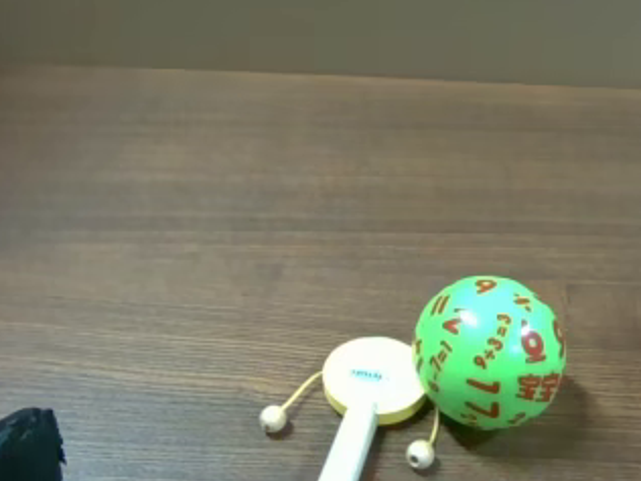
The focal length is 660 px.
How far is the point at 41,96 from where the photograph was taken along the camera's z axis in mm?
608

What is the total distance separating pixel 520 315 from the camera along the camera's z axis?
263 mm

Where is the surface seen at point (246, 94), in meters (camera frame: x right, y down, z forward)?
(-0.065, -0.132, 0.595)

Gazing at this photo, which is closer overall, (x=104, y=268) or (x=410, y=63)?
(x=104, y=268)

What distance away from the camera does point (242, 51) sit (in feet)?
2.057

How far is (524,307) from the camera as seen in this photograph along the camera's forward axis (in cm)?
26.6

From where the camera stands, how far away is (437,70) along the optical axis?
60.5 cm

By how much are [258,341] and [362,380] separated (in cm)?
6.6

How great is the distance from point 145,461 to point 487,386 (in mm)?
150

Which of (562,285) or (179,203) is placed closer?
(562,285)

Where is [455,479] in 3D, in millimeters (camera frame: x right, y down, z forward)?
(57, 101, 278)

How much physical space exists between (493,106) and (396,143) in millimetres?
111

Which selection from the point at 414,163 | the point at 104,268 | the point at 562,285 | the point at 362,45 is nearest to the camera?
the point at 562,285

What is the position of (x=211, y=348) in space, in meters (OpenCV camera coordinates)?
(-0.055, 0.055, 0.347)

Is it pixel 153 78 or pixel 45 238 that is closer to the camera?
pixel 45 238

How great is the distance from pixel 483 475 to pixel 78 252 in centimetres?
27.5

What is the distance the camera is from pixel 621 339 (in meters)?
0.336

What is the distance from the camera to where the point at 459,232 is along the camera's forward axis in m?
0.419

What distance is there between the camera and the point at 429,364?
0.277m

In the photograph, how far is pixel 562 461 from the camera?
0.923 ft

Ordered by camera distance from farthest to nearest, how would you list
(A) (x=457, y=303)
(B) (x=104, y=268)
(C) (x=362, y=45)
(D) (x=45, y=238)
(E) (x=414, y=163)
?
(C) (x=362, y=45)
(E) (x=414, y=163)
(D) (x=45, y=238)
(B) (x=104, y=268)
(A) (x=457, y=303)

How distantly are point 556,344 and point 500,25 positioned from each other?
1.276 feet

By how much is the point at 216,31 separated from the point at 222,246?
11.22 inches
